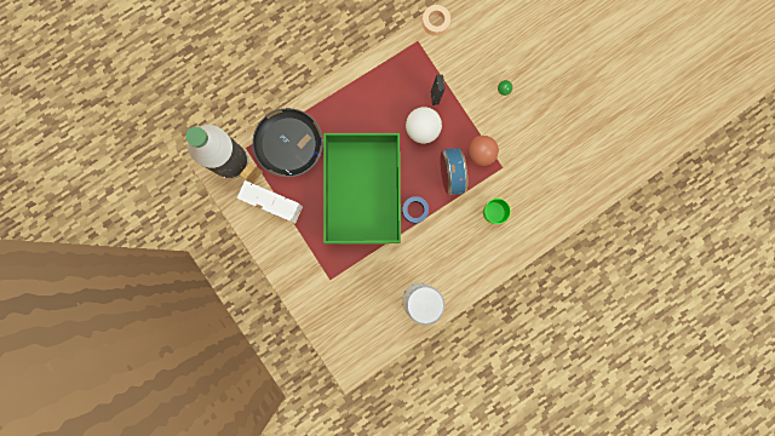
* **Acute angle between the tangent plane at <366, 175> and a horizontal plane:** 0 degrees
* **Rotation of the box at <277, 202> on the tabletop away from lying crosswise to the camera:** 23 degrees
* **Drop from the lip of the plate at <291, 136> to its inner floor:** 1.4 cm
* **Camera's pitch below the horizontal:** 85 degrees
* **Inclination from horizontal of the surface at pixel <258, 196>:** 0 degrees
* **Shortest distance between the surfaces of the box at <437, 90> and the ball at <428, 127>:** 1.9 cm
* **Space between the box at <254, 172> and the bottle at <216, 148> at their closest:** 1.3 cm
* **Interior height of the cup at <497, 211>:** 3.3 cm
